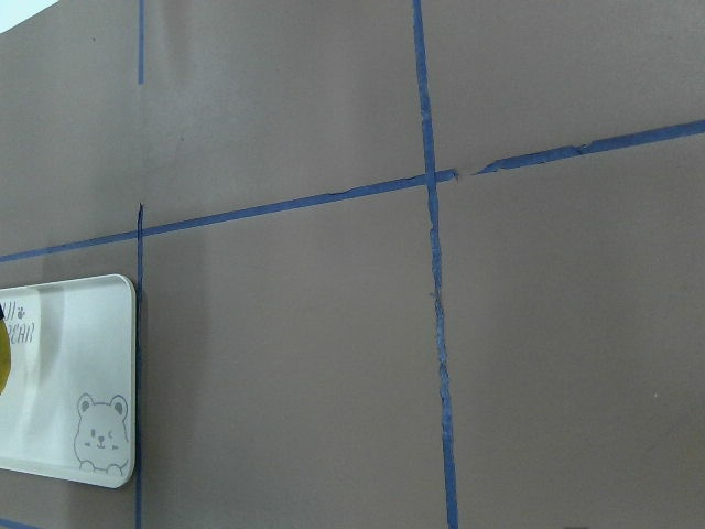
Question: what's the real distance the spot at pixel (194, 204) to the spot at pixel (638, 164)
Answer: Straight-line distance, the spot at pixel (194, 204) to the spot at pixel (638, 164): 474 mm.

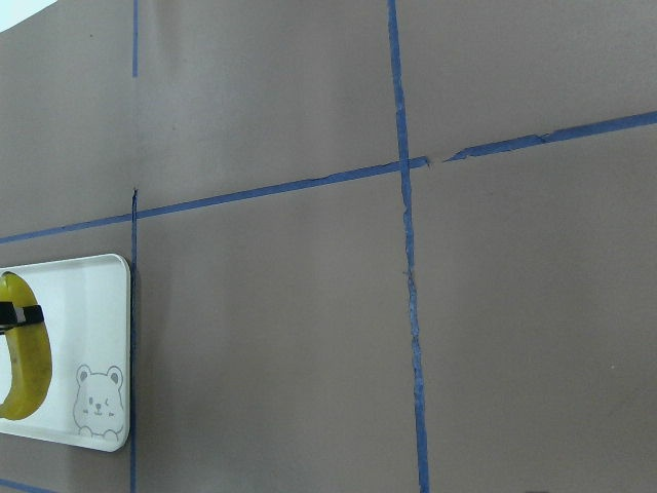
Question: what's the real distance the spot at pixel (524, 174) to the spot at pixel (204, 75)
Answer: Straight-line distance, the spot at pixel (524, 174) to the spot at pixel (204, 75): 424 mm.

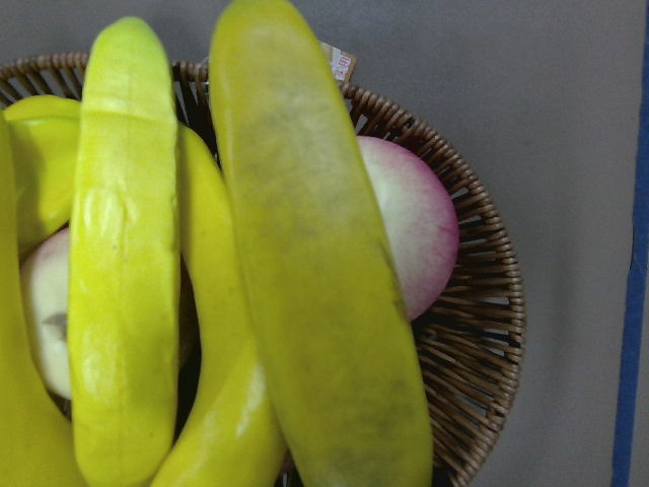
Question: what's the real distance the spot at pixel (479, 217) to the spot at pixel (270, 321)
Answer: Straight-line distance, the spot at pixel (479, 217) to the spot at pixel (270, 321): 124 mm.

